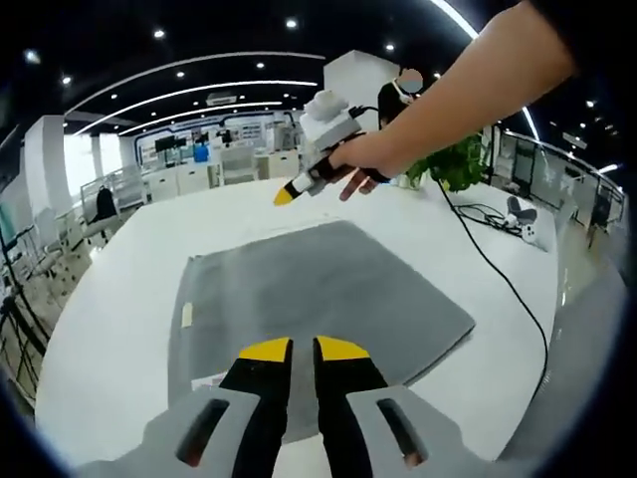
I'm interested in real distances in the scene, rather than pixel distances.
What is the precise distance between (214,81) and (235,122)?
5.292 feet

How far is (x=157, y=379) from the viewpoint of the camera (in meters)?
0.15

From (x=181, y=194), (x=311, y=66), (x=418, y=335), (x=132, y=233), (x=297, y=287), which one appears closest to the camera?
(x=418, y=335)

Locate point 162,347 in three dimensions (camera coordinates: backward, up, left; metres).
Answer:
(-0.193, -0.131, 0.189)

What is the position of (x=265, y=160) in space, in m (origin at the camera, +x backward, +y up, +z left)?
(-2.716, 1.136, 0.648)

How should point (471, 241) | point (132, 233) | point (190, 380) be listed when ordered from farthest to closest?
point (132, 233) → point (471, 241) → point (190, 380)

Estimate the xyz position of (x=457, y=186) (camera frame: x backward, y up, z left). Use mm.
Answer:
(-622, 207, -533)

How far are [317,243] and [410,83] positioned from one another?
169.9 centimetres

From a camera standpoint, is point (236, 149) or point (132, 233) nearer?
point (132, 233)

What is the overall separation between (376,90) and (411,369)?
369.9 centimetres

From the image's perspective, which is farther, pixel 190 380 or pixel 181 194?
pixel 181 194

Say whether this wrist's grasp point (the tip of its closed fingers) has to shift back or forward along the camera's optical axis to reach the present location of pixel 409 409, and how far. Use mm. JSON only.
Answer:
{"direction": "back", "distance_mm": 79}

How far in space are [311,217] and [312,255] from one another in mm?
192

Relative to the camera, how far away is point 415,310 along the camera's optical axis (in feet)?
0.84

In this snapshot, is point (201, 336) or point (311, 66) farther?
point (311, 66)

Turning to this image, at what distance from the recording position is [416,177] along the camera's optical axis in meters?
0.77

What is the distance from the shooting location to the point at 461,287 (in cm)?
28.6

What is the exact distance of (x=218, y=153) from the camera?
8.346 feet

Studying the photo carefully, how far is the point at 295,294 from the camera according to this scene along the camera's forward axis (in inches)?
11.71

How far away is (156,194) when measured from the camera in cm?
224.5

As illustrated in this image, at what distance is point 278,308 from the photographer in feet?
0.89

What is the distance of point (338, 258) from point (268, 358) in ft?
0.99

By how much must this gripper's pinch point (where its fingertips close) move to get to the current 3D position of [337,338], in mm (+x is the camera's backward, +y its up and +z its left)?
(-102, -59, -32)

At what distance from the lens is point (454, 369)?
16.4 cm

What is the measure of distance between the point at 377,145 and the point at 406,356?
0.25 meters

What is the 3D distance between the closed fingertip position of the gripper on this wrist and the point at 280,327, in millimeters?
134

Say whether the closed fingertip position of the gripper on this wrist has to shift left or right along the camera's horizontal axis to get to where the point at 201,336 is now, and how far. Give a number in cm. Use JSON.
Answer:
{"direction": "left", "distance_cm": 13.5}
